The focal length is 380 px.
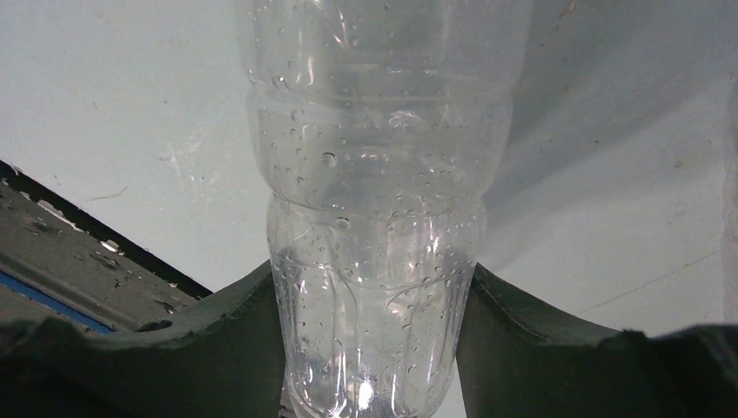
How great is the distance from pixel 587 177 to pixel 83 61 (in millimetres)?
183

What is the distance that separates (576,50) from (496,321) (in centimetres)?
9.0

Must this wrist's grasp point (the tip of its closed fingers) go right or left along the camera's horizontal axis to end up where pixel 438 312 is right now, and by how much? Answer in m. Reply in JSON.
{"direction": "right", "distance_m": 0.020}

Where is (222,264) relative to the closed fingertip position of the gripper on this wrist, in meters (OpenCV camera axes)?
(-0.070, 0.008, 0.027)

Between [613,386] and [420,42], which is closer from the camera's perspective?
[613,386]

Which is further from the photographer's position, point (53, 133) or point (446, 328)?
point (53, 133)

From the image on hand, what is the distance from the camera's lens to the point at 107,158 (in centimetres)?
14.6

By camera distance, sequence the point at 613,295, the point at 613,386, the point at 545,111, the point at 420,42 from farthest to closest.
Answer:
the point at 613,295, the point at 545,111, the point at 420,42, the point at 613,386

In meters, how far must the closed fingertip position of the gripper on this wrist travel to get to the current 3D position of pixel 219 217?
0.07

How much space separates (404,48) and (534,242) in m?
0.10

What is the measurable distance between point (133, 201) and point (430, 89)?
0.430 feet

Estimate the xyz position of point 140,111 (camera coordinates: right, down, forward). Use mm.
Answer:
(-84, -35, 134)

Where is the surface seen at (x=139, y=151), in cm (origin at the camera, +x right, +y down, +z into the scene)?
(-9.0, -2.3, 14.3)

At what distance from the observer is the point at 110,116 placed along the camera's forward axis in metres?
0.14

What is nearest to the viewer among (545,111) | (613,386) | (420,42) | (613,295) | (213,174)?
(613,386)

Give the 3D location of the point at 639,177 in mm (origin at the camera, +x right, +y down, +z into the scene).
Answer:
(101, -12, 140)

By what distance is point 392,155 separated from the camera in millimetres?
103

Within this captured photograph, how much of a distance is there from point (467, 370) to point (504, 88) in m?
0.09

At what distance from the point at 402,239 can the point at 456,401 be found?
18.1 cm

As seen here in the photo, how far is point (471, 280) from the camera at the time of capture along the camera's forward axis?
106 millimetres

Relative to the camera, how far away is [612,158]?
13.6 centimetres

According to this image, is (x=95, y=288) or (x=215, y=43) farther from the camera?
(x=95, y=288)

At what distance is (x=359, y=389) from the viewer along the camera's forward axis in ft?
0.38

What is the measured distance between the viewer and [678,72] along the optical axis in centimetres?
11.8

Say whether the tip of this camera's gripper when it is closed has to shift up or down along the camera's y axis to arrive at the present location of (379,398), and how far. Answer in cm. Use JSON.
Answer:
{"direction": "down", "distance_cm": 4.1}

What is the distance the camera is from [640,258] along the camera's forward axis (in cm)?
16.3

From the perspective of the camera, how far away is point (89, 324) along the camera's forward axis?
20.0 cm
